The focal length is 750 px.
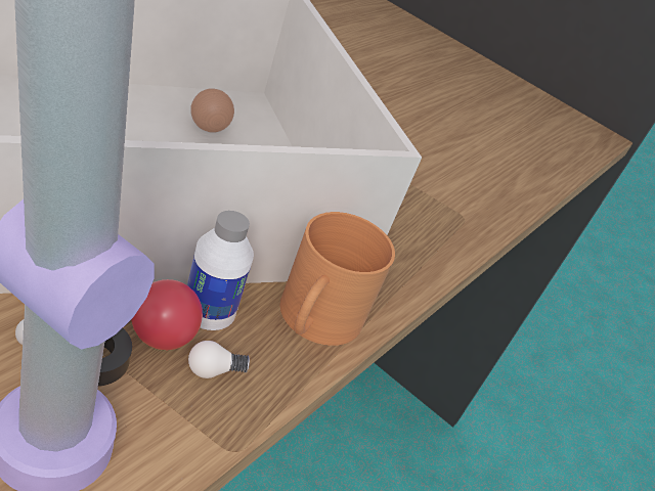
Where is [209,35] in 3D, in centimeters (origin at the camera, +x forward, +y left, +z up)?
(101.8, 16.1, 28.6)

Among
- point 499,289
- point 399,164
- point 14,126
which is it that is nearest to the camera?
point 399,164

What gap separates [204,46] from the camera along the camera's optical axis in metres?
1.027

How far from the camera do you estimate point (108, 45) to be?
1.129 ft

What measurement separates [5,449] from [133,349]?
0.166 meters

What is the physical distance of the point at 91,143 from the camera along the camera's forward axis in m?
0.377

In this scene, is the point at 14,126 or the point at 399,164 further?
the point at 14,126

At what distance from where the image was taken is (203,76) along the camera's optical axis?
1.058 metres

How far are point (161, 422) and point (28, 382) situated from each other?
15.4 centimetres

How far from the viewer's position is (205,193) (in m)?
0.693

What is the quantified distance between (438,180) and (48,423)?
2.255 ft

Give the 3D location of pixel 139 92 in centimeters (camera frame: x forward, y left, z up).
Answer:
(101.5, 25.6, 20.8)

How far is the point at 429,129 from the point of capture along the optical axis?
1183 millimetres

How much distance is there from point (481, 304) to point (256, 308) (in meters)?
1.016

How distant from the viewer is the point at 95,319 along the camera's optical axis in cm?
45.3

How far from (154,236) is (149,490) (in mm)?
236

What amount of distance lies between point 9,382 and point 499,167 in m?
0.787

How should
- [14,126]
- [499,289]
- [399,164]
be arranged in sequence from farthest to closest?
[499,289] → [14,126] → [399,164]

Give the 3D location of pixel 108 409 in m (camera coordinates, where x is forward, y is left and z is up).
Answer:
(0.590, 0.173, -0.130)

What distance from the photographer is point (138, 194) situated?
2.190 feet

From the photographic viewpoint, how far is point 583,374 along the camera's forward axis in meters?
2.182
